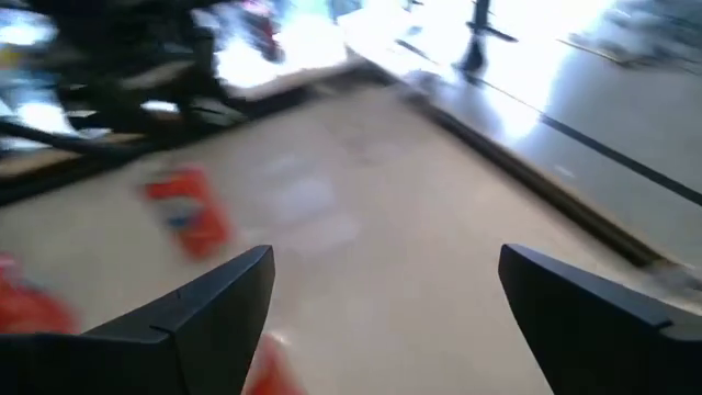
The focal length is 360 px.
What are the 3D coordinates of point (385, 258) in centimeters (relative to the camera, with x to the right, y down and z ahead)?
(3.1, 6.8, 40.1)

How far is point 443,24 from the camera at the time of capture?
2.99 m

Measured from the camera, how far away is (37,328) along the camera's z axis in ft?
1.10

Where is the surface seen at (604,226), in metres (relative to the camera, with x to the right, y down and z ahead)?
(0.265, 0.031, 0.379)

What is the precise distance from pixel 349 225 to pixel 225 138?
12.94 inches

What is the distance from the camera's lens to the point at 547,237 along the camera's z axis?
1.296 feet

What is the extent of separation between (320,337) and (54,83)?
0.32m

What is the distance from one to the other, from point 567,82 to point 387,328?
8.473 ft

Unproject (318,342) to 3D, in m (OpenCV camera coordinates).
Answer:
(-0.037, 0.137, 0.336)

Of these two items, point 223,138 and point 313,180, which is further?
point 223,138

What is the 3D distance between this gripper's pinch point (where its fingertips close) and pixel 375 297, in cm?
26.9

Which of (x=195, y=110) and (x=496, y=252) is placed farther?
(x=195, y=110)

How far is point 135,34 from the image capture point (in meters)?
0.34

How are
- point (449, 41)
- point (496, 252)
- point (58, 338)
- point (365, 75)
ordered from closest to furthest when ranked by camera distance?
1. point (58, 338)
2. point (496, 252)
3. point (365, 75)
4. point (449, 41)

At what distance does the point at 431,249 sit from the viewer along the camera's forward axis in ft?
1.32

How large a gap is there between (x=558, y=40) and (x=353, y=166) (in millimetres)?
3093

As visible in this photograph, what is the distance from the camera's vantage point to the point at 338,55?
0.76 metres

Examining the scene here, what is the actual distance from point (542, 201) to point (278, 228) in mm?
330

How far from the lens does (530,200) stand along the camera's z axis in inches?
17.29

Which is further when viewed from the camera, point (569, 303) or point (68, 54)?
point (68, 54)

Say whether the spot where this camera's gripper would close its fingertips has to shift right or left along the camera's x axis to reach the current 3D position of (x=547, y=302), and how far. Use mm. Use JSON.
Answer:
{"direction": "right", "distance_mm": 34}

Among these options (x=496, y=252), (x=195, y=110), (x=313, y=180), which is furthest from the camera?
(x=195, y=110)

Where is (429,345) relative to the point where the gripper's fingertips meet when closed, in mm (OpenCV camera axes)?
(54, 115, 213)

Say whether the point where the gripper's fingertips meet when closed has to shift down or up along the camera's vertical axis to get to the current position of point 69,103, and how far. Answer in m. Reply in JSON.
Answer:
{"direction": "up", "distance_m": 0.099}

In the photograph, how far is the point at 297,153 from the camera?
575mm

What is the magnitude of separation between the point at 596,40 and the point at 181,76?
334.3 centimetres

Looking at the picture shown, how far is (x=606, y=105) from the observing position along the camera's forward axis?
82.73 inches
